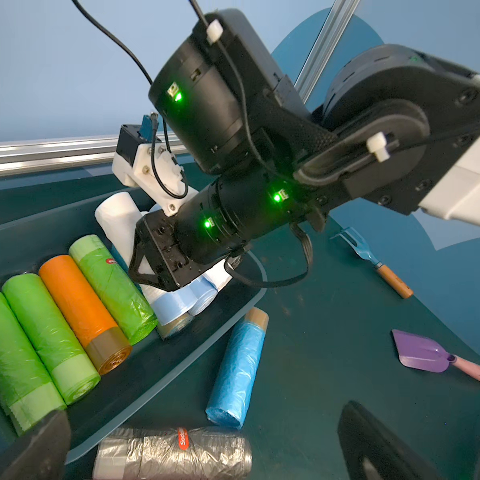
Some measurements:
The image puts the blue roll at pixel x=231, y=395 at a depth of 0.306 metres.
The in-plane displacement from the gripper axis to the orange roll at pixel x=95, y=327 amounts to 0.116 metres to the left and 0.108 metres down.
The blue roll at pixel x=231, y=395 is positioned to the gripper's right.
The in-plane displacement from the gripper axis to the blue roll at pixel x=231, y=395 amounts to 0.035 metres to the right and 0.180 metres down.
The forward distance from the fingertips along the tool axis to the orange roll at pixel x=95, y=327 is 0.170 metres.
